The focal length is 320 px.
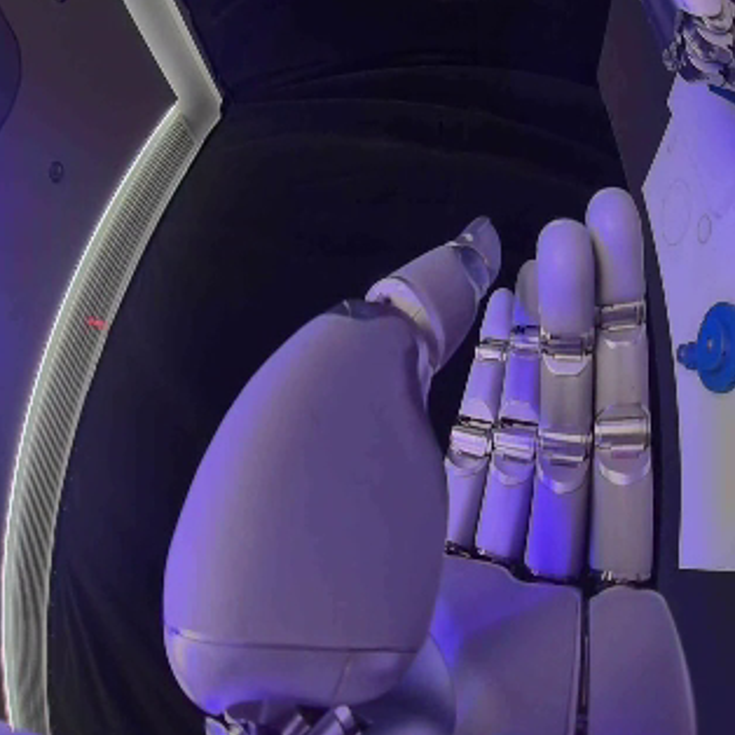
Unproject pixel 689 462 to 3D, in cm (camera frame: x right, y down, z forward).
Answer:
(29.3, 7.2, 18.7)

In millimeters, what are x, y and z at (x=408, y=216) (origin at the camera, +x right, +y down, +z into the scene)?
(97, -304, 754)

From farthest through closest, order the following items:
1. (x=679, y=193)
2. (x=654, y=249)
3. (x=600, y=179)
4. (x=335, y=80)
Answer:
1. (x=335, y=80)
2. (x=600, y=179)
3. (x=654, y=249)
4. (x=679, y=193)

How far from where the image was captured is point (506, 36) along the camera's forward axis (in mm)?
709

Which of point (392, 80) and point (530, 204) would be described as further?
point (392, 80)

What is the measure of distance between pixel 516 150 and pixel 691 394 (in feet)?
2.325

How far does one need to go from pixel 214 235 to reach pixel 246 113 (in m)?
0.628

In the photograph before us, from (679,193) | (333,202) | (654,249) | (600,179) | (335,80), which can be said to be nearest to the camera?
(679,193)

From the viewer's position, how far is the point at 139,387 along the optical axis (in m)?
0.965

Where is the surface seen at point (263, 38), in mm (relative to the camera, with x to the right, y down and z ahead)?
(-510, -1173, 1107)

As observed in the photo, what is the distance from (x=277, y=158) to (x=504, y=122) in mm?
777

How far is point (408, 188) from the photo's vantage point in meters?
0.781

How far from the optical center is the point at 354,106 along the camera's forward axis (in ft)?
3.208

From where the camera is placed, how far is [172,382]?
90.7cm

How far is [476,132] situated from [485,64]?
28.4 centimetres

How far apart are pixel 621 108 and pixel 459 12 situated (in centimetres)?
68.2

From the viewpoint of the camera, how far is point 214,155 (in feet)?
4.128

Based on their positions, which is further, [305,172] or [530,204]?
[305,172]

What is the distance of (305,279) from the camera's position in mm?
813

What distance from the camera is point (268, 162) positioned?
1.054 meters

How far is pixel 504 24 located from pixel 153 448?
4.942 ft

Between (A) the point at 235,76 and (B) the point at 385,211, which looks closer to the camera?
(B) the point at 385,211

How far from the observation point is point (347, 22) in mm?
920
